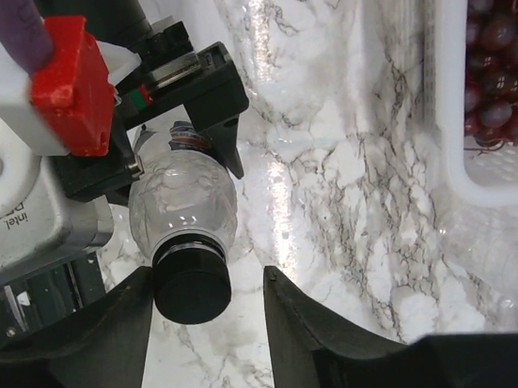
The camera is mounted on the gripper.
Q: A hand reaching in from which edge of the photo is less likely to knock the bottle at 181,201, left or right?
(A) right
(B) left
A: (A) right
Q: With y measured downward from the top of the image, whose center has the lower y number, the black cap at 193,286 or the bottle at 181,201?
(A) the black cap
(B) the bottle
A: (B) the bottle
